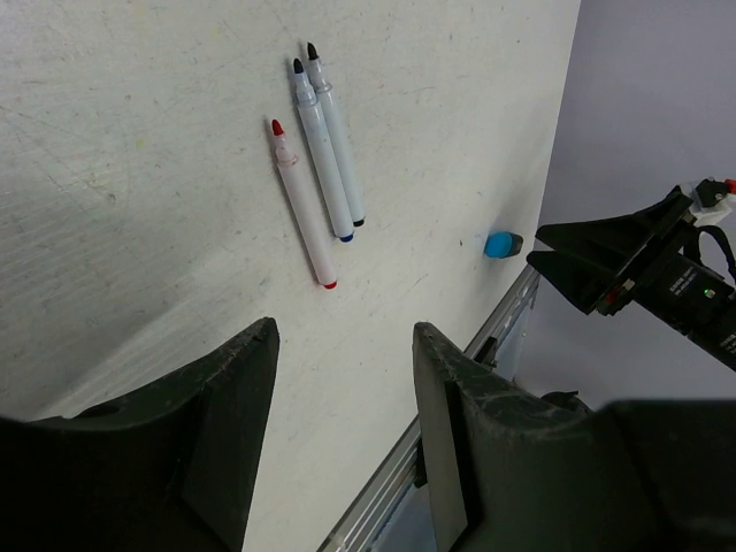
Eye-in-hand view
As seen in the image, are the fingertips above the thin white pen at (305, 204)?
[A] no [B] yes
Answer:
A
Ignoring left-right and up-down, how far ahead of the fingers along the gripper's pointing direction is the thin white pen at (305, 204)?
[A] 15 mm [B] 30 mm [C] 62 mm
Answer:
C
